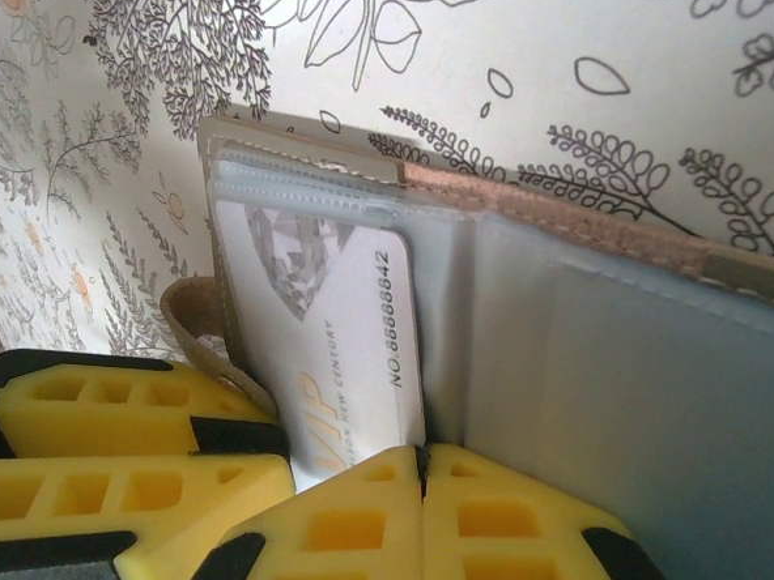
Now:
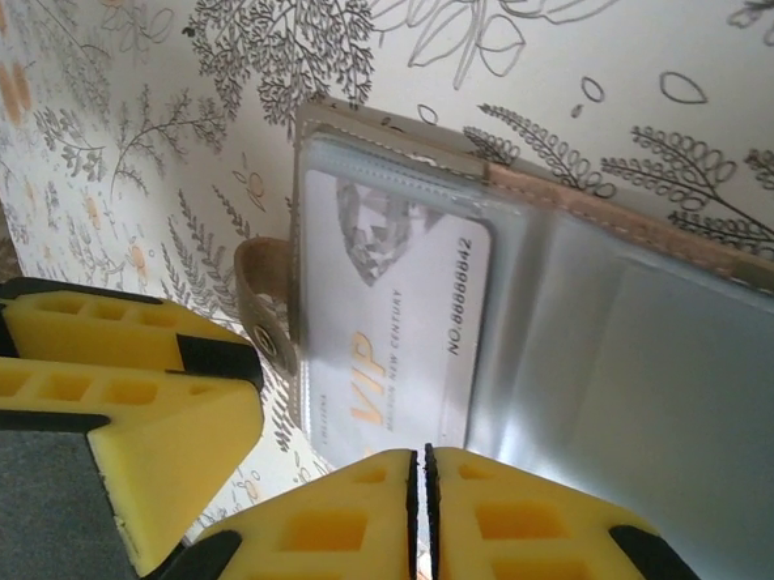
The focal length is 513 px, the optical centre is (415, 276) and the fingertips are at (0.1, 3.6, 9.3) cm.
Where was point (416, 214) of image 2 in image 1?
[327, 232]
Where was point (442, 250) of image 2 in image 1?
[361, 268]
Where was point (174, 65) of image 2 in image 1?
[83, 78]
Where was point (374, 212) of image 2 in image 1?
[287, 236]
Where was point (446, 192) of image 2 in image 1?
[357, 203]
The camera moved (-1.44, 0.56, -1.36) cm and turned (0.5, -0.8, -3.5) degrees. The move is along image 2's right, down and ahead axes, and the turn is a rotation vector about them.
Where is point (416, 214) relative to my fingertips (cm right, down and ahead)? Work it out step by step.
In image 1: (327, 232)
Lens distortion: small
With the camera's turn undone = (327, 232) rotated by (-0.5, 0.8, 3.5) degrees = (337, 232)
Disparity in x = 337 - 416 = -79 px
Pixels from centre = 337 - 415 = -78 px
Depth = (focal length · move right - pixels from centre · move ahead) / disparity = (513 · (-1.44) - (-78) · (-1.36)) / (-79) = (-738.72 - 106.08) / (-79) = -844.8 / (-79) = 10.7 cm
Right of the camera = (x - centre x) · depth / focal length = (416 - 415) · 10.7 / 513 = 0.0 cm
Down from the camera = (y - centre y) · depth / focal length = (214 - 276) · 10.7 / 513 = -1.3 cm
From the fingertips = (right, down, depth) - fingertips = (0.0, -1.3, 10.7) - (0.1, 3.6, 9.3) = (-0.1, -4.9, 1.4) cm
Between the fingers? no
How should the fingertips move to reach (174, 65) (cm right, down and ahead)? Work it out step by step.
In image 1: (83, 78)
Lens distortion: small
With the camera's turn undone = (83, 78) rotated by (-0.5, 0.8, 3.5) degrees = (107, 65)
Disparity in x = 107 - 174 = -67 px
Pixels from centre = 107 - 415 = -308 px
Depth = (focal length · move right - pixels from centre · move ahead) / disparity = (513 · (-1.44) - (-308) · (-1.36)) / (-67) = (-738.72 - 418.88) / (-67) = -1157.6 / (-67) = 17.3 cm
Right of the camera = (x - centre x) · depth / focal length = (174 - 415) · 17.3 / 513 = -8.1 cm
Down from the camera = (y - centre y) · depth / focal length = (65 - 276) · 17.3 / 513 = -7.1 cm
From the fingertips = (right, down, depth) - fingertips = (-8.1, -7.1, 17.3) - (0.1, 3.6, 9.3) = (-8.2, -10.7, 8.0) cm
Between the fingers? no
